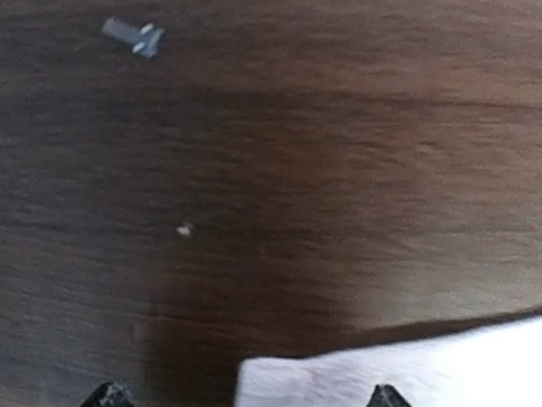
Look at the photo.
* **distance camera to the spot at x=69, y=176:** 10.5 cm
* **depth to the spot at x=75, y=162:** 10.4 cm
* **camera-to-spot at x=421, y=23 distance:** 10.1 cm
